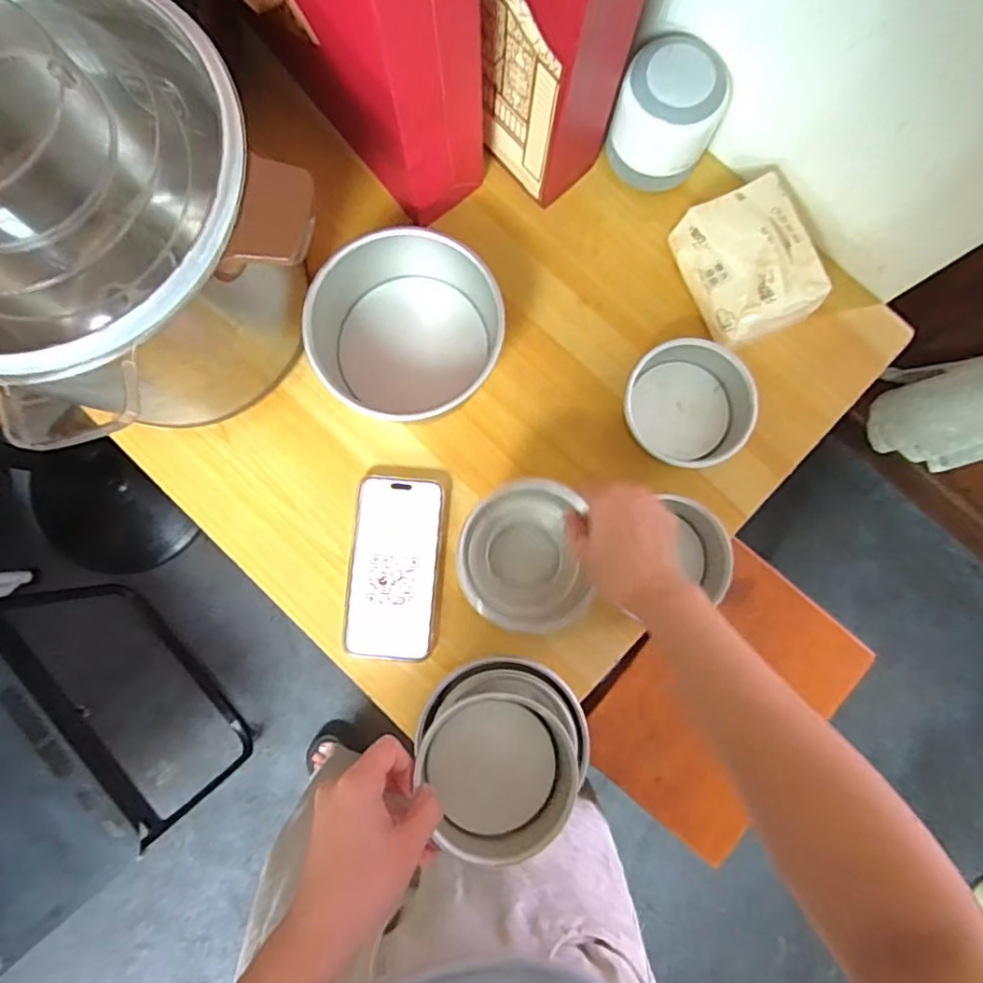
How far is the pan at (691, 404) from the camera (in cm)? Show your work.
Opposite edges: (623, 404), (758, 404)
Real span parallel to the image plane ≈ 12.0 cm
Apparent span = 758 - 623 = 135 px
Focal length ≈ 620 px
Depth = focal length · real span / apparent span = 620 · 12.0 / 135 = 55.1 cm
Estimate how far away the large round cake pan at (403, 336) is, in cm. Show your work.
Opposite edges: (302, 324), (505, 324)
Real span parallel to the image plane ≈ 18.1 cm
Apparent span = 505 - 302 = 203 px
Depth = focal length · real span / apparent span = 620 · 18.1 / 203 = 55.3 cm
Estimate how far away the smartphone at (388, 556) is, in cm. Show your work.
Opposite edges: (404, 476), (384, 660)
Real span parallel to the image plane ≈ 16.4 cm
Apparent span = √((404 - 384)² + (660 - 476)²) = 185 px
Depth = focal length · real span / apparent span = 620 · 16.4 / 185 = 55.0 cm
